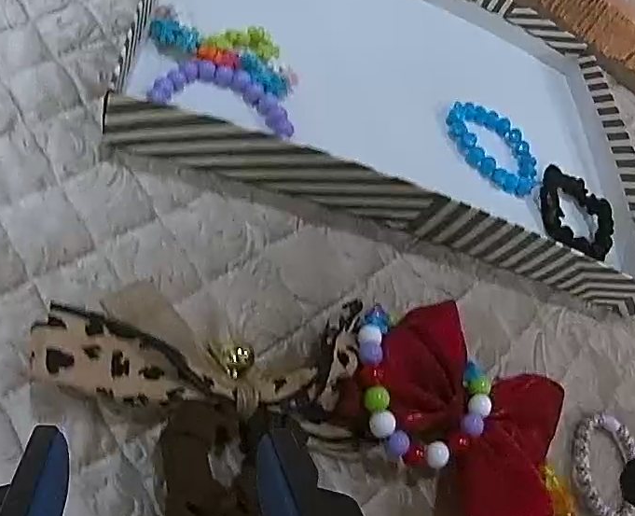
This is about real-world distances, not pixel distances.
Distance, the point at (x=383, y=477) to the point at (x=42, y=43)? 26.2 centimeters.
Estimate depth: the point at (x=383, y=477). 21.6 centimeters.
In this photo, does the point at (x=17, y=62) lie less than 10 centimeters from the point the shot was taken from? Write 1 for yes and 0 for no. 0
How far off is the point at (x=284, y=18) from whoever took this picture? 32.7 centimeters.
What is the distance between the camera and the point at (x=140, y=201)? 23.3 centimeters.
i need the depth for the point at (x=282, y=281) 24.1 centimeters.
